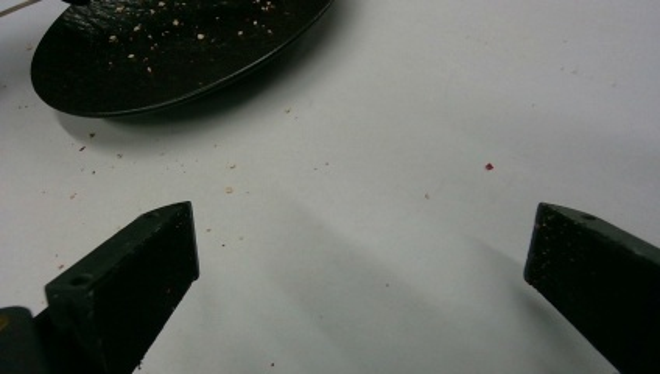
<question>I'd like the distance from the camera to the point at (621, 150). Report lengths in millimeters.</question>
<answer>120 millimeters</answer>
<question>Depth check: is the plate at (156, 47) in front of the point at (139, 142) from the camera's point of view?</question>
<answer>no</answer>
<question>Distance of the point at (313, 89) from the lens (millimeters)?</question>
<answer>174 millimeters</answer>
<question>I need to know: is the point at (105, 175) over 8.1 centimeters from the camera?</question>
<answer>yes</answer>
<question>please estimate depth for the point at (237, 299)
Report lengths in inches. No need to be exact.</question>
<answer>5 inches</answer>
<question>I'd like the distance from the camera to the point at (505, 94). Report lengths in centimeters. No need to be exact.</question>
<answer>15 centimeters</answer>
